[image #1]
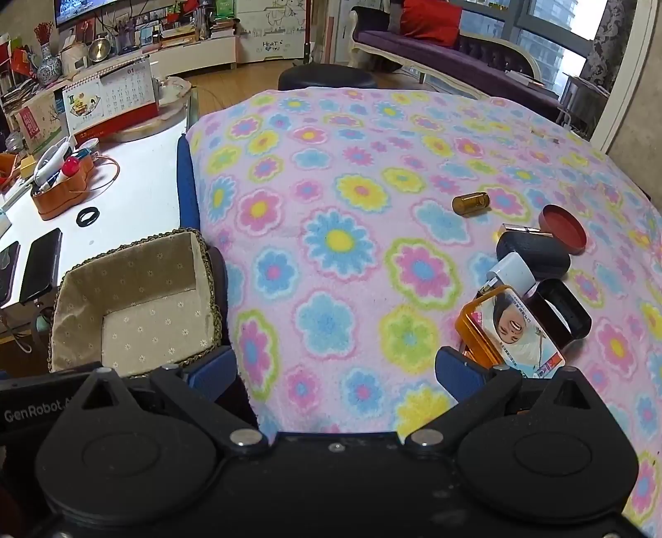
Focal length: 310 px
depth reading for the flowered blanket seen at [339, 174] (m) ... 0.347
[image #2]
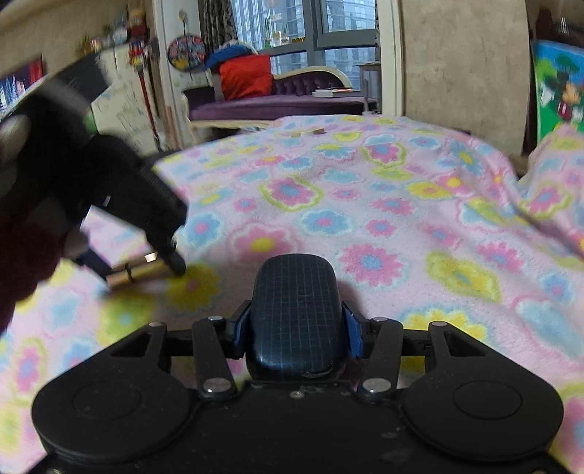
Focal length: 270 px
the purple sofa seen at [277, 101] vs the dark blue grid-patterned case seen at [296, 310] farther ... purple sofa
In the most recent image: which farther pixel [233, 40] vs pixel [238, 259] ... pixel [233, 40]
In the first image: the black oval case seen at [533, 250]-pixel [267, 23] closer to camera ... black oval case seen at [533, 250]
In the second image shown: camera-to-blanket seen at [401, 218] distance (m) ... 0.237
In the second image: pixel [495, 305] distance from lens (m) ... 0.135
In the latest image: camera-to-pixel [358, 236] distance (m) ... 0.223
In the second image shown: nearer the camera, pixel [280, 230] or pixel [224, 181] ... pixel [280, 230]
